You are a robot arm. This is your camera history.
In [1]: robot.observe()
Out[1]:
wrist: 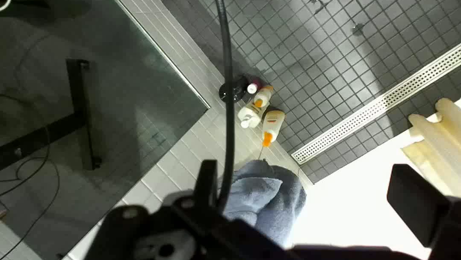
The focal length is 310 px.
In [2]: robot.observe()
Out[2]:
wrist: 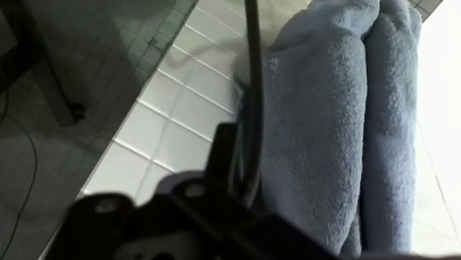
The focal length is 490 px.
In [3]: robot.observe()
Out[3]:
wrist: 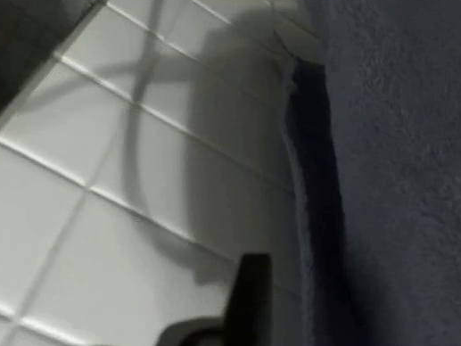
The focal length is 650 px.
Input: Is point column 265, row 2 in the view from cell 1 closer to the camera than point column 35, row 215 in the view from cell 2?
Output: yes
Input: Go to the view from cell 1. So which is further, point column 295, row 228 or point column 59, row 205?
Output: point column 59, row 205
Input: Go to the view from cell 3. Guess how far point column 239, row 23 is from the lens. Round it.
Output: about 47 centimetres
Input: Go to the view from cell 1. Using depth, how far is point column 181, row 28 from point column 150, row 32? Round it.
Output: about 26 centimetres
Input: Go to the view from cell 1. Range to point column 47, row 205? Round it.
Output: about 194 centimetres
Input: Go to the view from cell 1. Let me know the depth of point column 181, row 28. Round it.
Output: about 133 centimetres
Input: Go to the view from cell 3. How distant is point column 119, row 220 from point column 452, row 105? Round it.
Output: about 15 centimetres
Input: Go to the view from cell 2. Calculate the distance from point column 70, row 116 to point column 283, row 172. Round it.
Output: about 137 centimetres
